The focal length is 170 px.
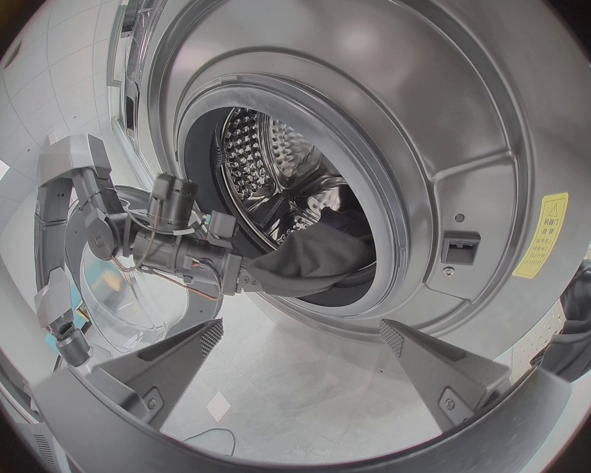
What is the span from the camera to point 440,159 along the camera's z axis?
0.197 feet

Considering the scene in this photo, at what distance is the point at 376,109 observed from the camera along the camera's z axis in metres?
0.063

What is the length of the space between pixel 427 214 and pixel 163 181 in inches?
8.93

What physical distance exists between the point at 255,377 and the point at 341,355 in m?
0.286

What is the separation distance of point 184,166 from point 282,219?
1.188ft

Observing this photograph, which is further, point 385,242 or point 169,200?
point 169,200

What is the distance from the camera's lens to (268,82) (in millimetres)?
73

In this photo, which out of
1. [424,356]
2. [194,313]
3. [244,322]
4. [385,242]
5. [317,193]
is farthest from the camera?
[244,322]

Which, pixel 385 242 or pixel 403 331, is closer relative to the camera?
pixel 403 331

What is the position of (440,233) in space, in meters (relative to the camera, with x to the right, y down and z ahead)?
(0.086, -0.002, 0.082)

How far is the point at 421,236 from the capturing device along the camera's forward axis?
91mm

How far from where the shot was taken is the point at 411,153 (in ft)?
0.221

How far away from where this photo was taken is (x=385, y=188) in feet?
0.276

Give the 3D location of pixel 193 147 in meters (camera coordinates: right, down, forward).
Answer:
(-0.127, -0.111, 0.176)

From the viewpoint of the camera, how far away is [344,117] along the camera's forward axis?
71 mm

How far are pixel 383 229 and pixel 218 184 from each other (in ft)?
0.931

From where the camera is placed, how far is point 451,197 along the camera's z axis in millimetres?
66

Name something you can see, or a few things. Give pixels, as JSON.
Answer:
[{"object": "garment", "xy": [310, 259]}]
